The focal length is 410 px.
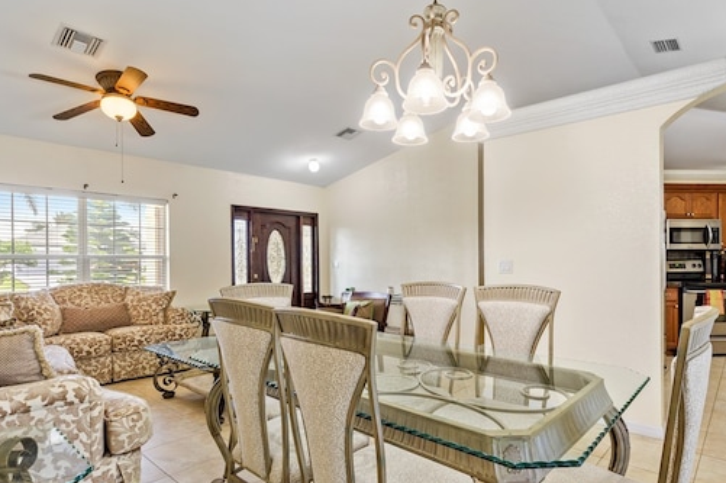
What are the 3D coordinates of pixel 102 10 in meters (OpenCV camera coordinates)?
(-1.69, -1.49, 2.88)

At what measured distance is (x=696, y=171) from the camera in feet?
17.7

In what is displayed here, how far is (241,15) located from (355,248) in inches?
160

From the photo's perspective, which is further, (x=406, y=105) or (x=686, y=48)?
(x=686, y=48)

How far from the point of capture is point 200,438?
2.96 metres

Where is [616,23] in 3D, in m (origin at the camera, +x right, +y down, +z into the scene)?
(1.83, -1.56, 2.94)

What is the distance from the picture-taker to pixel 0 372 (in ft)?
6.22

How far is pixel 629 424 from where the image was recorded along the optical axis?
114 inches

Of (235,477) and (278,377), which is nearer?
(278,377)

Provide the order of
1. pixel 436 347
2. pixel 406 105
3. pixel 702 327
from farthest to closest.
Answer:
pixel 436 347, pixel 406 105, pixel 702 327

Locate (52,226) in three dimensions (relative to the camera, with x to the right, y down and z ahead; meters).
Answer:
(-3.37, -0.15, 4.76)

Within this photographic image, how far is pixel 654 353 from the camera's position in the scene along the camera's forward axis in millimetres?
2793

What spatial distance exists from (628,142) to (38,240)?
5719 mm

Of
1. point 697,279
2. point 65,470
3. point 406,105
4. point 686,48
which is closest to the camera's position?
point 65,470

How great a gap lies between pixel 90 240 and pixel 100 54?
248 cm

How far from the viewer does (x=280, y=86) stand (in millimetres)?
4061

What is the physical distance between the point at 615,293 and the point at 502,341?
1.21 m

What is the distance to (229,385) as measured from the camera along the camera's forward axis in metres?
1.70

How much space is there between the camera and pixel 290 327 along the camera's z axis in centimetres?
128

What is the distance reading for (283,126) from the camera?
4911 millimetres

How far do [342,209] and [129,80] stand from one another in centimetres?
404

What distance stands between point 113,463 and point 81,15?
2756 mm

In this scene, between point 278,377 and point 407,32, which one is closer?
point 278,377
